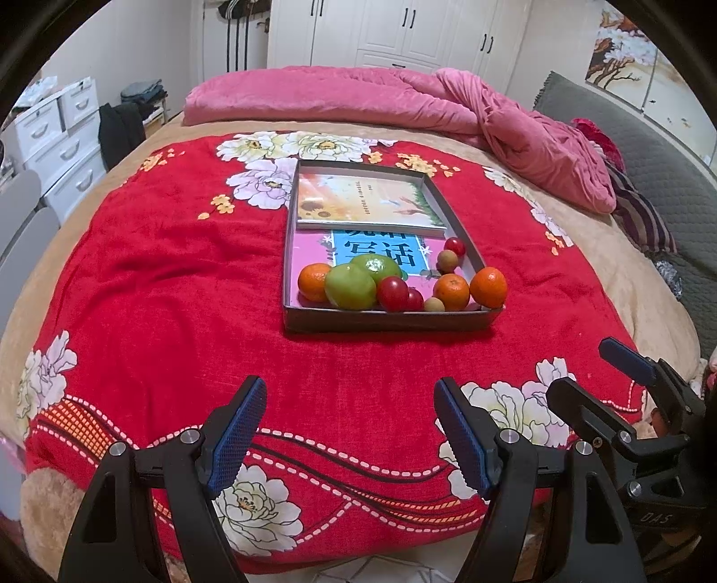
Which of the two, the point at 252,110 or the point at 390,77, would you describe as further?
the point at 390,77

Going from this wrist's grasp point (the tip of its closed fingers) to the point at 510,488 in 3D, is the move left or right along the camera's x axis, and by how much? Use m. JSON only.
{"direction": "right", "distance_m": 0.041}

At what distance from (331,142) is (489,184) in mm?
346

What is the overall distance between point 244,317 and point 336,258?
12.4 cm

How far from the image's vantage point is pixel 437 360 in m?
0.254

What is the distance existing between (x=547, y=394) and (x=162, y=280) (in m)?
0.365

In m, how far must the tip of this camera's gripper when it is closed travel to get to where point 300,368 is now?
0.107

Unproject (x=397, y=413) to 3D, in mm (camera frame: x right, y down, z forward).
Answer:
(37, 89, 219)

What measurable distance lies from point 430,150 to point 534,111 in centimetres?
68.0

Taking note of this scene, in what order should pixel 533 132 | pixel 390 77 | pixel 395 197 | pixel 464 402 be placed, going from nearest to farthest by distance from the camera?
1. pixel 464 402
2. pixel 395 197
3. pixel 533 132
4. pixel 390 77

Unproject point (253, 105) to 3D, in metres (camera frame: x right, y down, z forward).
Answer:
(-0.274, -0.556, 0.579)

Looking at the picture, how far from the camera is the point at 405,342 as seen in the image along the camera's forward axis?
260 mm

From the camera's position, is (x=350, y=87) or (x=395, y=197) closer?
(x=395, y=197)

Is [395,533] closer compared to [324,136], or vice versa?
[395,533]

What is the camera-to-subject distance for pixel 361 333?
0.258 m

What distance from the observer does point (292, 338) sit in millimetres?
242

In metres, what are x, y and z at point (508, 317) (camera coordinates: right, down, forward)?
(0.187, 0.013, 0.295)

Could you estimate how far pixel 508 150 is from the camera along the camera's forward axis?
24.25 inches

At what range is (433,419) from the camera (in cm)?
21.8

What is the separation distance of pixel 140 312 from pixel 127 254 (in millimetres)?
98

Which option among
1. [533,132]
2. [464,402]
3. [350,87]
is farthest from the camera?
[350,87]

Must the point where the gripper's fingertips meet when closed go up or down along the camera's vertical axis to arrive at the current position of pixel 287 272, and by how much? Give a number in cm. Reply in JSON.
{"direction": "up", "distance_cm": 6.8}

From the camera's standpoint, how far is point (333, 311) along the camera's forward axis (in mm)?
230

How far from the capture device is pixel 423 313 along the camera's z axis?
243mm

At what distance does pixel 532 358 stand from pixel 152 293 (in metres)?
0.426

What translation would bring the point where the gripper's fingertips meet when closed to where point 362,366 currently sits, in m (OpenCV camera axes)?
(0.009, 0.017, 0.109)

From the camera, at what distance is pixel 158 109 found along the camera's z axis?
1133mm
